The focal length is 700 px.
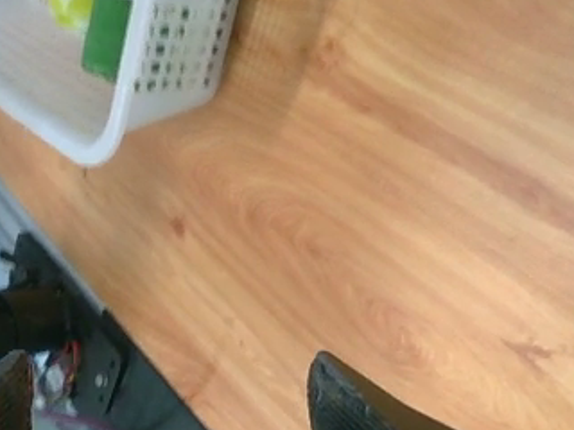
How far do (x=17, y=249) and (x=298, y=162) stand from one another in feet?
1.211

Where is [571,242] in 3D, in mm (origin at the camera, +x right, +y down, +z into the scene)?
(123, 13, 326)

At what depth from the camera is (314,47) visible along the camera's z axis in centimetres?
41.6

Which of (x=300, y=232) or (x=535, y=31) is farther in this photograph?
(x=300, y=232)

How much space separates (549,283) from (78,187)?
406mm

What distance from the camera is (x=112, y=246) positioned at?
22.43 inches

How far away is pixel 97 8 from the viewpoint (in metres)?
0.412

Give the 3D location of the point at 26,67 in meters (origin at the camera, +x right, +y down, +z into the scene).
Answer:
(-0.195, -0.111, 0.505)

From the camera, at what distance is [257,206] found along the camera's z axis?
0.454 meters

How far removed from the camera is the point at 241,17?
0.454m

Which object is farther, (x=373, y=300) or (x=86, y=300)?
(x=86, y=300)

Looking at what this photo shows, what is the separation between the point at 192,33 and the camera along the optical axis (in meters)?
0.411

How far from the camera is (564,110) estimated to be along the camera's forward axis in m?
0.327

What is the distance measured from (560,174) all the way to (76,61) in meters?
0.359

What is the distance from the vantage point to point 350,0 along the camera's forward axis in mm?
397

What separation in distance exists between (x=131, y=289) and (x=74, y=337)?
0.301ft

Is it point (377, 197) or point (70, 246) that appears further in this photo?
point (70, 246)
